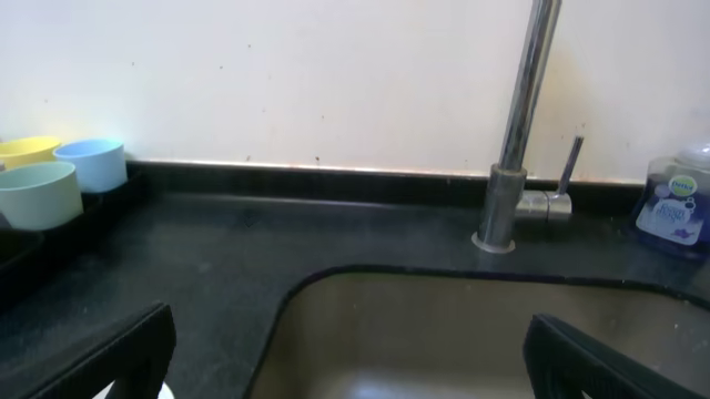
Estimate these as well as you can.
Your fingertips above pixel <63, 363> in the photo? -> Yes.
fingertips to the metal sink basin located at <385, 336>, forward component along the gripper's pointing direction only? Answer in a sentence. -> The approach-axis offset between the TCP and the metal sink basin located at <385, 336> is 14 centimeters.
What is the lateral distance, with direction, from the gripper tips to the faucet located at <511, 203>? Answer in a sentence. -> The left/right displacement of the faucet located at <511, 203> relative to the tool tip is 16 centimeters right.
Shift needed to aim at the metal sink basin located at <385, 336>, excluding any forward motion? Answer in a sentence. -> The alignment correction needed for the metal sink basin located at <385, 336> in the tool frame is 2 centimeters right and 17 centimeters down.
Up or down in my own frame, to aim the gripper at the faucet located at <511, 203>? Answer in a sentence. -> In the gripper's own frame, the vertical direction toward the faucet located at <511, 203> is down.
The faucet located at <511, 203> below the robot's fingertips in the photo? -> No.
